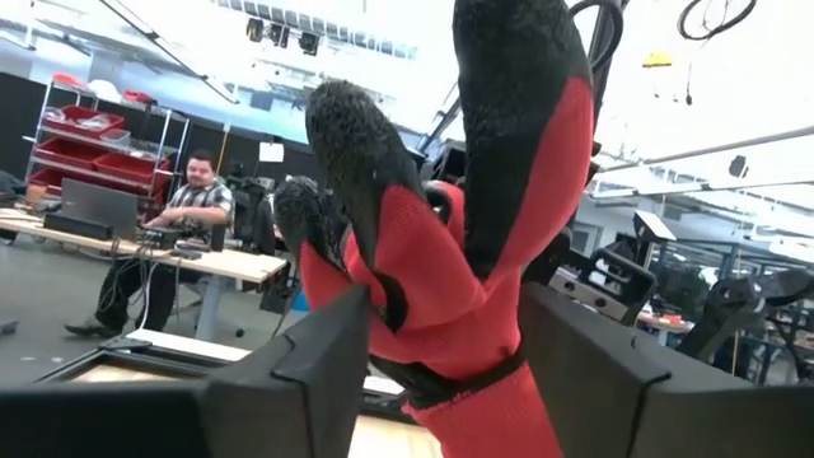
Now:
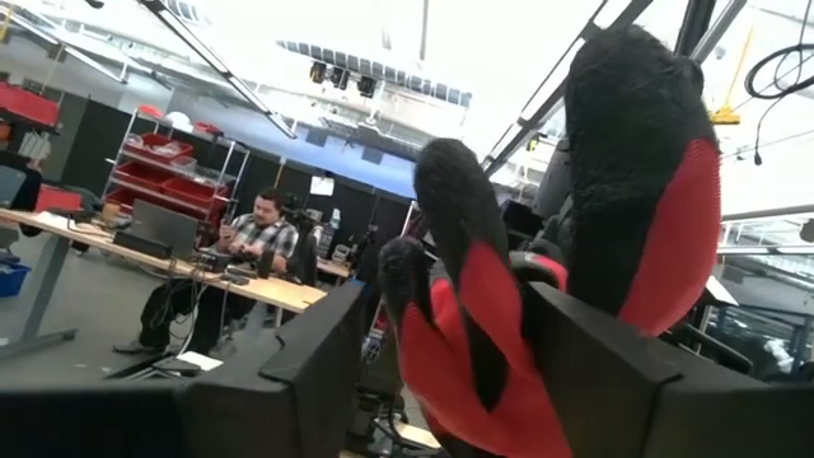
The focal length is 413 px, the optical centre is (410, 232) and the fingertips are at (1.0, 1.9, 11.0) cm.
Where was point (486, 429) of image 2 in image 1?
[394, 346]
